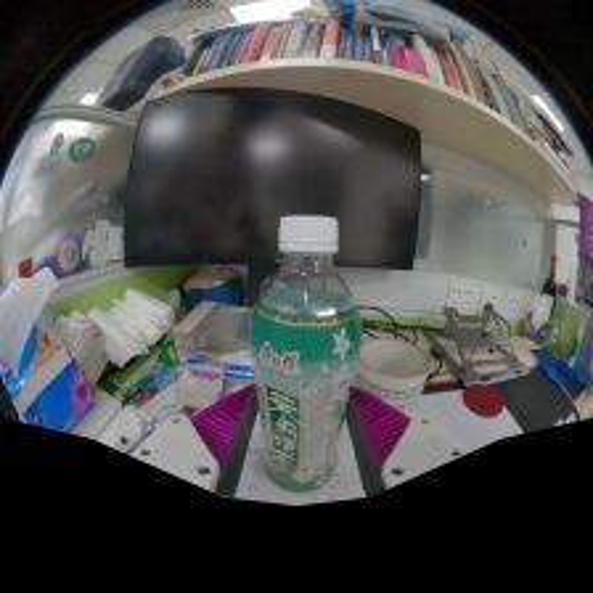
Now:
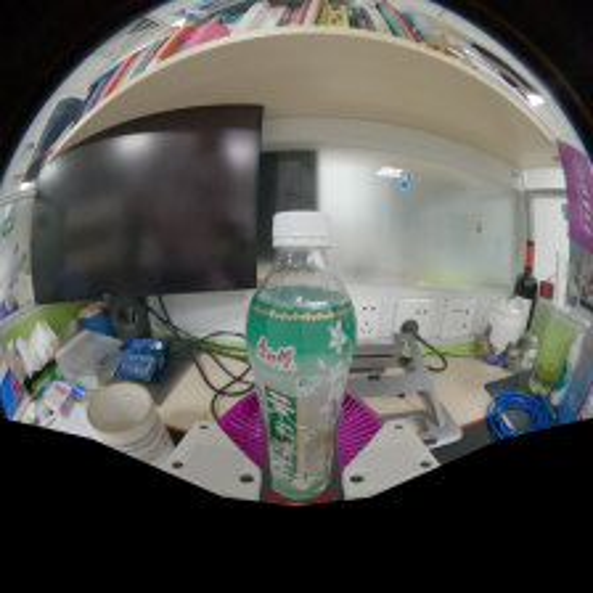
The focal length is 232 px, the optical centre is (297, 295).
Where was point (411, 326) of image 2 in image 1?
[490, 307]
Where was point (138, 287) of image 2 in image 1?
hidden
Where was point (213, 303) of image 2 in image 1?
[358, 280]
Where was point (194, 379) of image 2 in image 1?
hidden
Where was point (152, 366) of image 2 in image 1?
hidden
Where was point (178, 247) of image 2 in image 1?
[363, 227]
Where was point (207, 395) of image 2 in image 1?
hidden
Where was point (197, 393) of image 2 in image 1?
hidden
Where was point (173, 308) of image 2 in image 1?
hidden
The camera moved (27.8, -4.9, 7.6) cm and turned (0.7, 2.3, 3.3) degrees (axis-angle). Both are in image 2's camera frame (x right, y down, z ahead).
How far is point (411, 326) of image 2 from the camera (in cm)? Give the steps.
Match in image 1: (490, 307)
Lens distortion: too large to triangulate
Estimated depth ≈ 38.7 cm
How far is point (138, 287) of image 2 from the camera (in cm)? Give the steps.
Match in image 1: hidden, so can't triangulate
Estimated depth ≈ 31.7 cm
